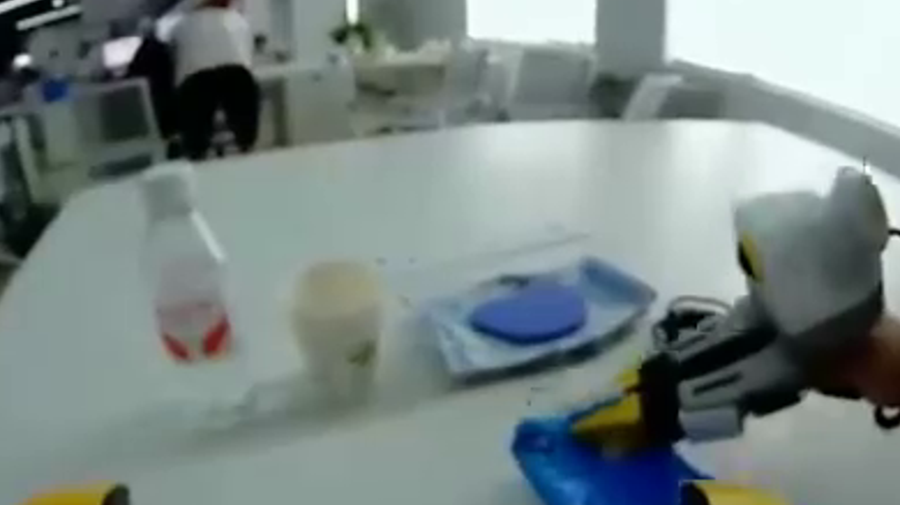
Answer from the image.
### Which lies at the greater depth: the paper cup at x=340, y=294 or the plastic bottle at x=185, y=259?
the paper cup

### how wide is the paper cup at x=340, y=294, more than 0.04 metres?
yes

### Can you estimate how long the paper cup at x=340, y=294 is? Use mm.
96 millimetres

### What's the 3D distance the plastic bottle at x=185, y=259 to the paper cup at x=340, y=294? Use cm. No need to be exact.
10 centimetres

